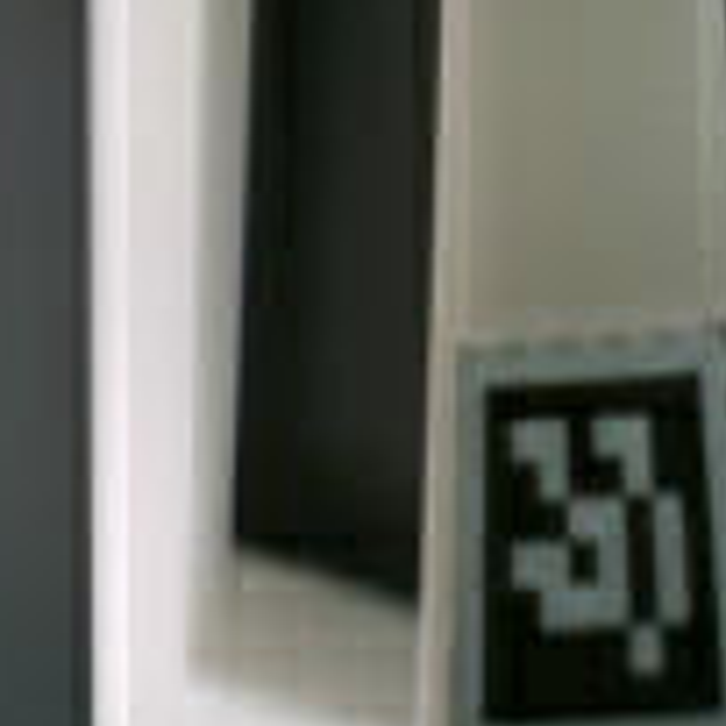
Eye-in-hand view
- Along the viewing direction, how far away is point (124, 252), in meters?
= 0.228
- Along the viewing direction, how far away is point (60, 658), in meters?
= 0.299
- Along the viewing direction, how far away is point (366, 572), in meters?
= 0.272
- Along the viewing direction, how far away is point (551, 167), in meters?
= 0.093
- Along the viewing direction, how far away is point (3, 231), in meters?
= 0.268
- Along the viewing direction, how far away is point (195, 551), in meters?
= 0.251
